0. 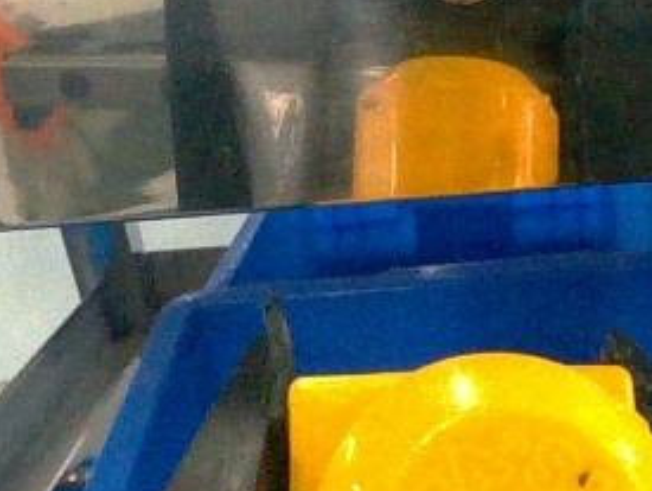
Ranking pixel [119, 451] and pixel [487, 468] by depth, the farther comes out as pixel [119, 451].
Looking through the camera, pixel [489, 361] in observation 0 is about 77 mm away.
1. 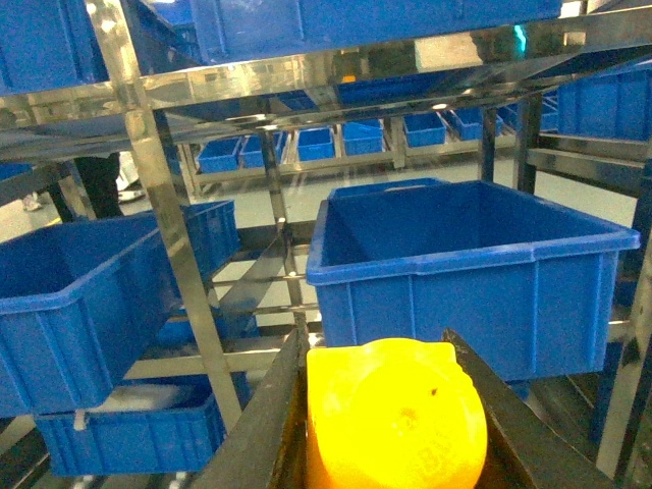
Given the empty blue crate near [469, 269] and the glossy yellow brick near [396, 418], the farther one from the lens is the empty blue crate.
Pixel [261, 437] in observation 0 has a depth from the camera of 76 mm.
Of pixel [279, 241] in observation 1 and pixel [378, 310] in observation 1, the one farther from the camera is pixel [279, 241] in observation 1.
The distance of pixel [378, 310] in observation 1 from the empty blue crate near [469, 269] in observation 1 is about 107 mm.
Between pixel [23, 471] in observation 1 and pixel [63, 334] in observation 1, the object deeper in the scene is pixel [23, 471] in observation 1.
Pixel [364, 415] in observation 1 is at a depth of 68 mm.
